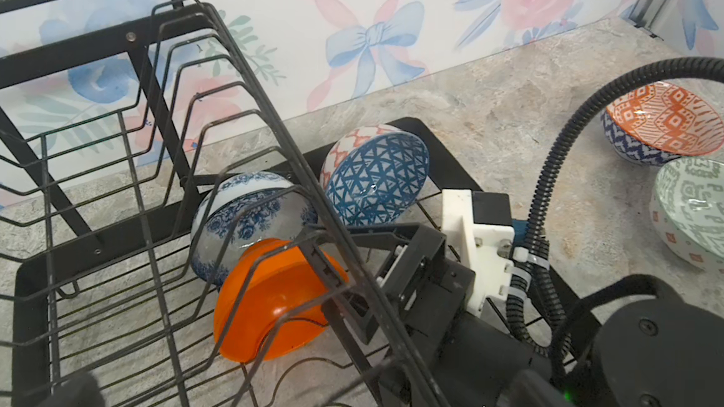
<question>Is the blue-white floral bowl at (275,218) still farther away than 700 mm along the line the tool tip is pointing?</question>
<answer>No</answer>
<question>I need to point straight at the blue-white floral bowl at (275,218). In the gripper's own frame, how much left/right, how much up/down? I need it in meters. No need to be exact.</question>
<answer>0.03 m to the left, 0.16 m down.</answer>
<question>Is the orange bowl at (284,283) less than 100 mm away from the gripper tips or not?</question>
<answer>No</answer>
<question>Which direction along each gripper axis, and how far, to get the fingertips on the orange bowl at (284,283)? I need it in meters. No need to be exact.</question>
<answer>0.01 m to the left, 0.15 m down, 0.19 m forward.</answer>
